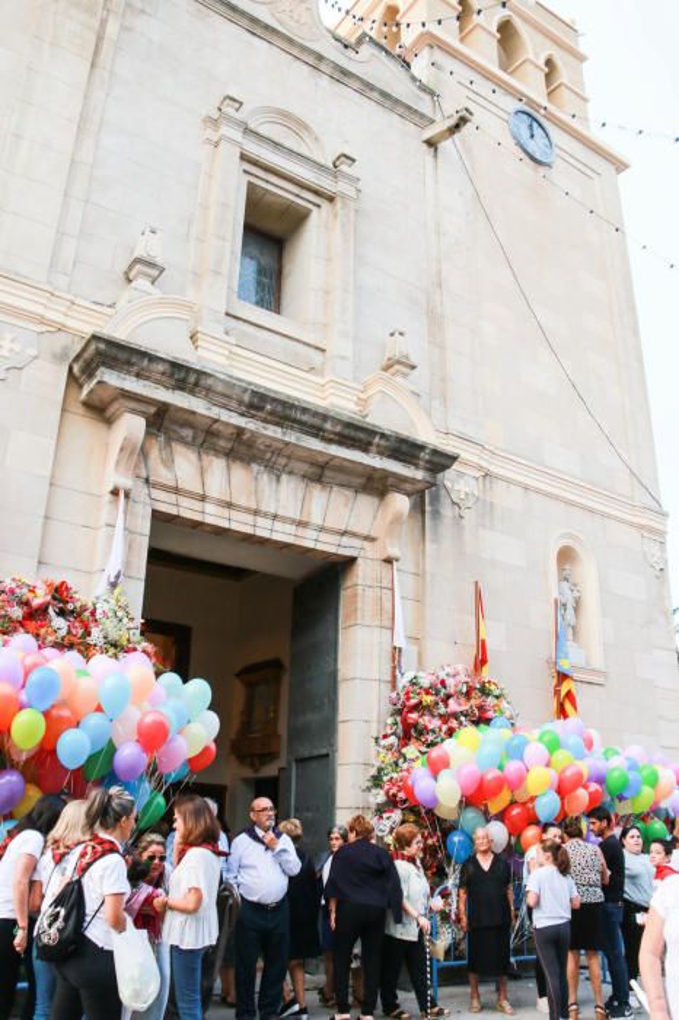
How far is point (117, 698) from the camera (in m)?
6.441
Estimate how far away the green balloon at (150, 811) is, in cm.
686.3
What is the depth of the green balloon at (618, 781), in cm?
971.9
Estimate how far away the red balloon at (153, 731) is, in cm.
653.9
